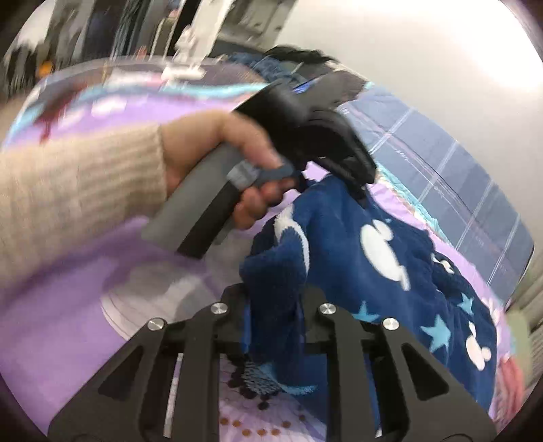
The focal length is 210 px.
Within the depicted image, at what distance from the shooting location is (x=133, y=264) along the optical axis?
0.453 ft

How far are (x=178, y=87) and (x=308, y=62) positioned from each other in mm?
998

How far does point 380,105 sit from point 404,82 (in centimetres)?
32.2

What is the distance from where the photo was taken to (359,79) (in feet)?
3.149

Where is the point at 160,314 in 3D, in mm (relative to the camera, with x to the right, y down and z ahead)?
(-80, 70, 121)

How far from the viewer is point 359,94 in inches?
36.36

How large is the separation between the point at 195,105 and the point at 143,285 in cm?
46.9

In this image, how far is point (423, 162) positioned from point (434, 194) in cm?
16.4

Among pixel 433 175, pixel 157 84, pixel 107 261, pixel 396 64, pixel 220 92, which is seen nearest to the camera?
pixel 107 261

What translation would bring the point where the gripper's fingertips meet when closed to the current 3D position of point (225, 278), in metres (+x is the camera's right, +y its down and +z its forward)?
(-0.040, 0.015, 0.035)

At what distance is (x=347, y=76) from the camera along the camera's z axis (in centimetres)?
98.5

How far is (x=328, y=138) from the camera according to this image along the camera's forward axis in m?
0.129

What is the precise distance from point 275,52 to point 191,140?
5.033 ft

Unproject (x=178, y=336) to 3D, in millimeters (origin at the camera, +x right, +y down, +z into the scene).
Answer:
(-35, 45, 63)

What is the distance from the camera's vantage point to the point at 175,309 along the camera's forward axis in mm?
129

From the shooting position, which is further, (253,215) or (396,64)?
(396,64)

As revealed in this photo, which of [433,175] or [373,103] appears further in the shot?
[373,103]

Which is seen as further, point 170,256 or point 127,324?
point 170,256

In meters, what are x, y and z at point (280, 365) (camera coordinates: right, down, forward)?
(0.004, 0.081, 0.093)

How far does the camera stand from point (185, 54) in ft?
6.769

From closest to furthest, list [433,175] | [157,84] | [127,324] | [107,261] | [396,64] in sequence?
[127,324] < [107,261] < [157,84] < [433,175] < [396,64]

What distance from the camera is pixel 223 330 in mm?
66

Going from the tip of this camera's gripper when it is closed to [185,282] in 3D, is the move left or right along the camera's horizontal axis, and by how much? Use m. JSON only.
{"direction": "left", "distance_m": 0.069}

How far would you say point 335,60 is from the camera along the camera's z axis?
1027 millimetres

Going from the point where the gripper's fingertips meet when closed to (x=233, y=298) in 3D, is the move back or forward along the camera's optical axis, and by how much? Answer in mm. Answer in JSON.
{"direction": "back", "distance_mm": 45}

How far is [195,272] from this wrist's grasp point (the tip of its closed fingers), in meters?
0.070

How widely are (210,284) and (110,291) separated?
8.3 centimetres
